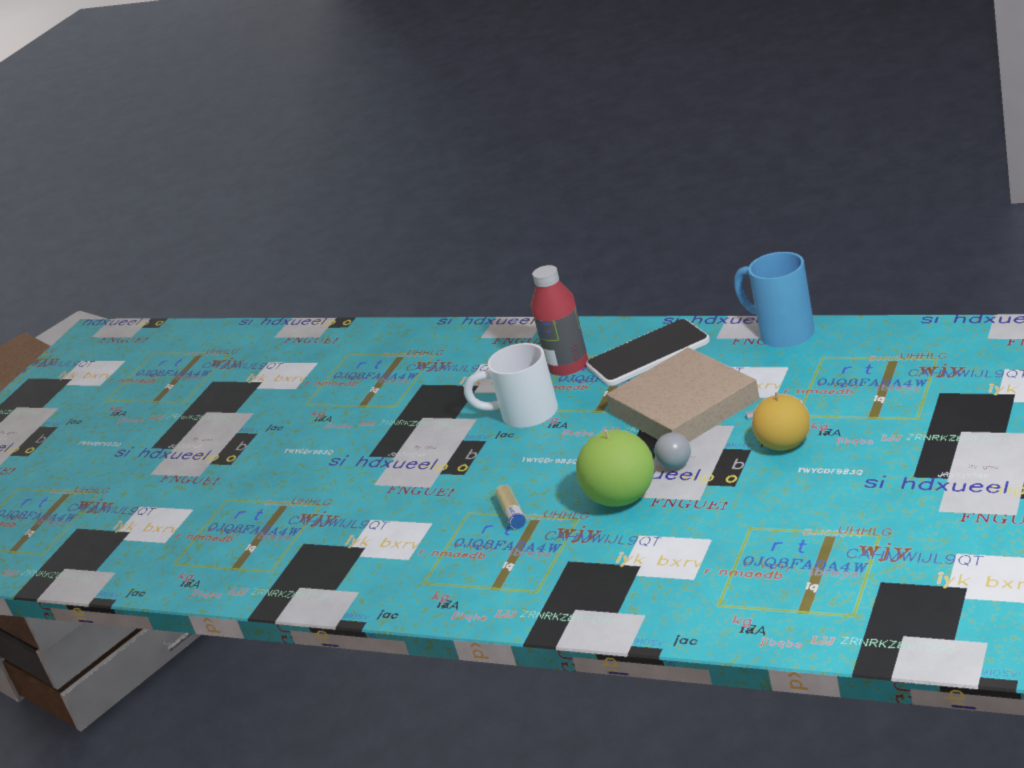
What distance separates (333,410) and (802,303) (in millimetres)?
604

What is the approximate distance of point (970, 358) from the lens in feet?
6.038

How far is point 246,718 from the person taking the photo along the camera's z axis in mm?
2986

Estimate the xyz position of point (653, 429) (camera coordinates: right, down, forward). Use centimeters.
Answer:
(16.0, 5.2, 184.3)

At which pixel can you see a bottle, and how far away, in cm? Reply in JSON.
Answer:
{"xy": [557, 323], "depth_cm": 197.8}

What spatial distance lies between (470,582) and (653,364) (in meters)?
0.419

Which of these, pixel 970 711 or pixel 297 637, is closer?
pixel 297 637

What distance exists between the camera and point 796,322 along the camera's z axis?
6.350ft

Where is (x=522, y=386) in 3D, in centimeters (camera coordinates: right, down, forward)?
(1.2, 0.3, 190.6)

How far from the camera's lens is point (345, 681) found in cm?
301.0

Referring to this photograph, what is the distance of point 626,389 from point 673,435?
0.462 ft

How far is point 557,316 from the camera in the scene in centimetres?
197.3

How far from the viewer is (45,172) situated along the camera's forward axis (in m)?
5.801

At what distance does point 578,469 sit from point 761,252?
95.06 inches

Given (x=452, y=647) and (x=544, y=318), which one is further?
(x=544, y=318)

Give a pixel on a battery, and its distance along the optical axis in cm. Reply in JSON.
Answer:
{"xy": [510, 507], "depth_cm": 176.9}

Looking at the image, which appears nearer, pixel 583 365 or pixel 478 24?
pixel 583 365

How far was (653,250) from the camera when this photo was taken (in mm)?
4195

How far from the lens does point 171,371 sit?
7.462 feet
